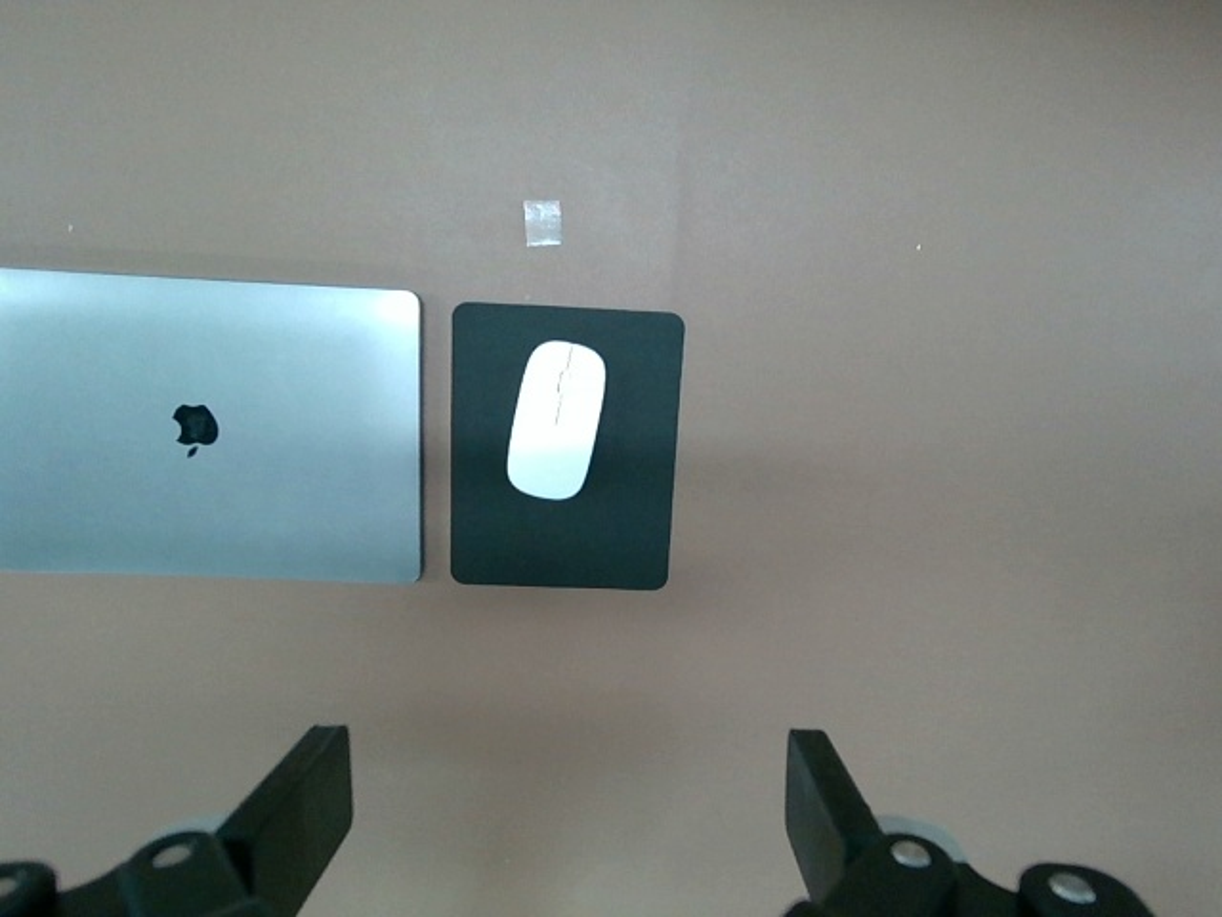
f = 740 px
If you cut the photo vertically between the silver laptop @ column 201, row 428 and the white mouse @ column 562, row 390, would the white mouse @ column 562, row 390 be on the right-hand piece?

yes

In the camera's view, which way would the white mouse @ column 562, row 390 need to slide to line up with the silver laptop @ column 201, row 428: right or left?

left

